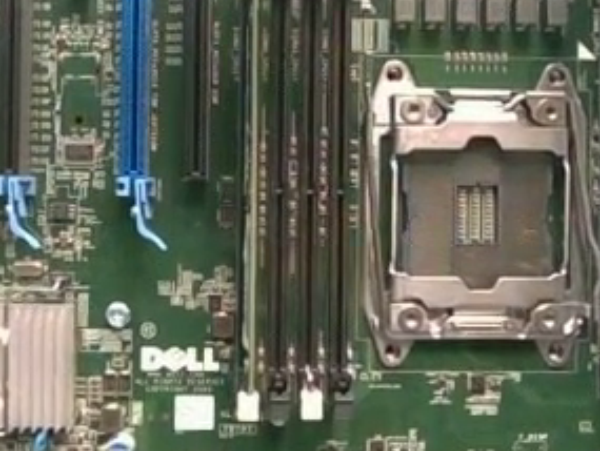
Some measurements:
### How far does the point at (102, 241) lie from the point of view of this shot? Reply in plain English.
11.0 inches.

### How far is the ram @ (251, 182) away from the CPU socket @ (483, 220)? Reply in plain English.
Around 3.2 inches, point to point.

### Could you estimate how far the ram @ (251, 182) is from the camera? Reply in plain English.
I'd estimate 11.0 inches.

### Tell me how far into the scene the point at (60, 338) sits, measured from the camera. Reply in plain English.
10.8 inches, roughly.

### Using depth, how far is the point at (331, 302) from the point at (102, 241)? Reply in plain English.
The distance is about 3.2 inches.

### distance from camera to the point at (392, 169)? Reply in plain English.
11.2 inches.

